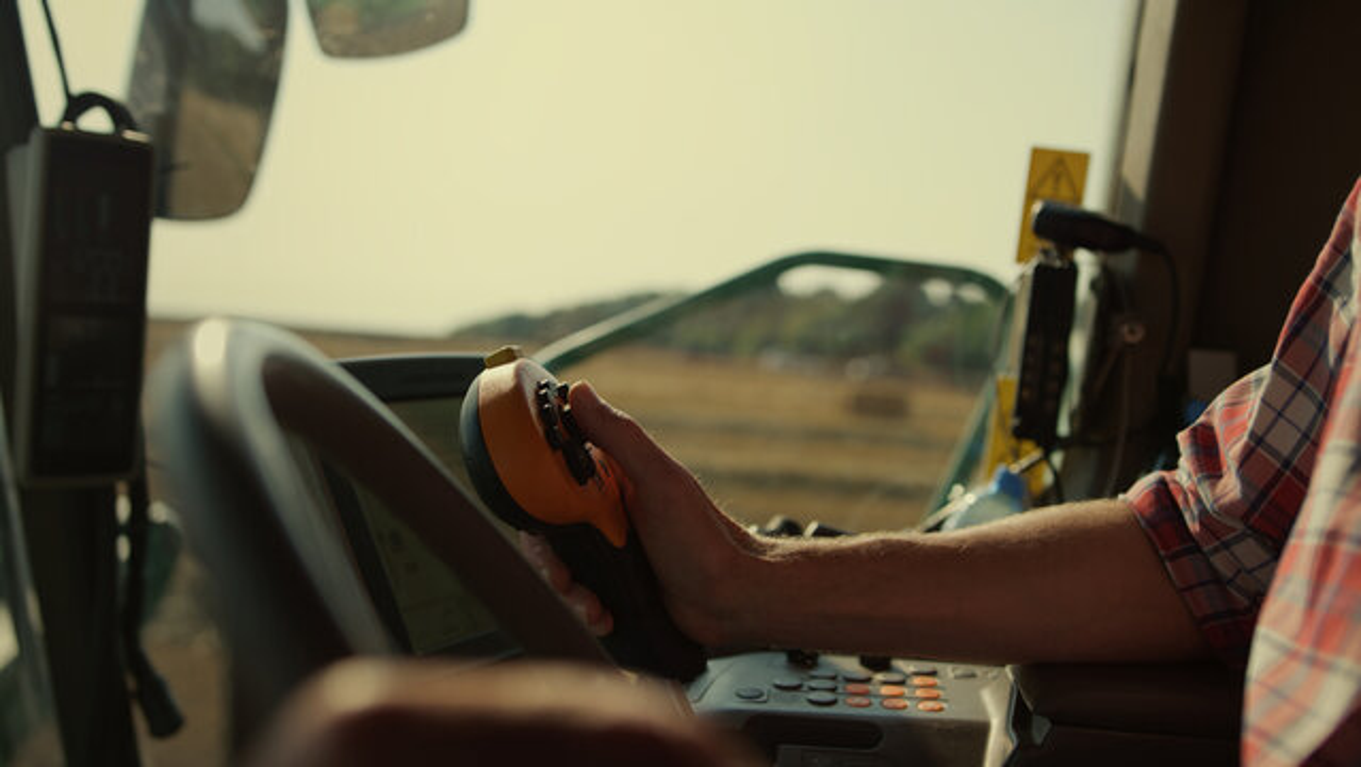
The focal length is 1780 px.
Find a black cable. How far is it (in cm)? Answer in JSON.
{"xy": [133, 621], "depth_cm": 118.8}
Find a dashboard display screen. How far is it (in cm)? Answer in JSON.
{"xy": [410, 561], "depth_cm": 108.9}
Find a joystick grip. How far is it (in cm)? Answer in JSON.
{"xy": [569, 508], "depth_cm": 94.4}
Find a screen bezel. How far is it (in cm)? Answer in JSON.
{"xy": [352, 510], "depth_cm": 104.4}
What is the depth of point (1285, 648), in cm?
88.9
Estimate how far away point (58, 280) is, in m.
1.052
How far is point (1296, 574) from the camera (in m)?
0.892
